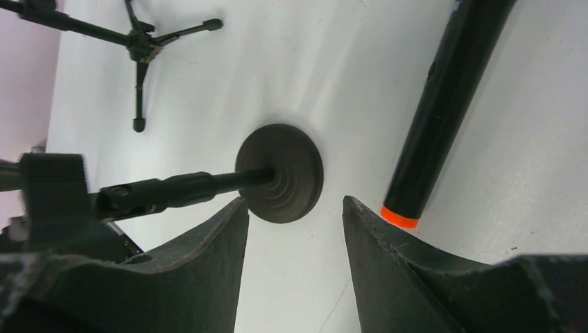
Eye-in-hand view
1. So how far away from us is the thin black tripod in this picture (inches)?
15.2 inches
2. Left of the end effector or right of it, where's the thin black tripod?
left
